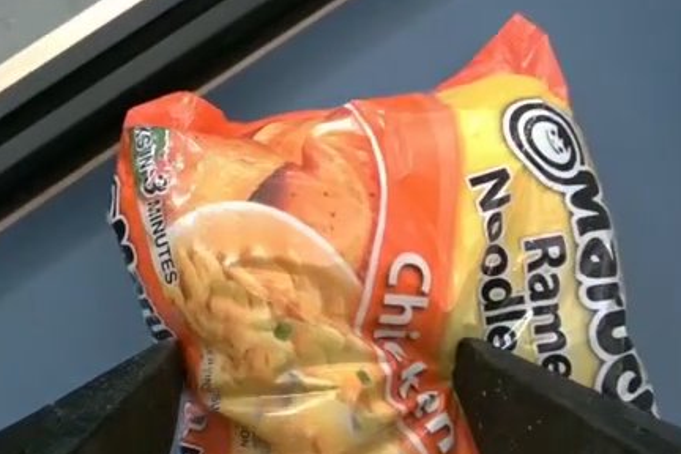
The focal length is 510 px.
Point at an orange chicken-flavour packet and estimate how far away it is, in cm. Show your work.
Location: (350, 314)
Endpoints: (185, 360), (618, 260)
Size in pixels = sqrt((618 - 185)^2 + (360 - 260)^2) = 444 px
Actual size ≈ 9.3 cm
Distance from the camera = focal length * actual size / size in pixels = 510 * 9.3 / 444 = 10.7 cm
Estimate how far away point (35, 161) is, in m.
0.141
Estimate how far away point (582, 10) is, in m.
0.147
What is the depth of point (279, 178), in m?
0.104
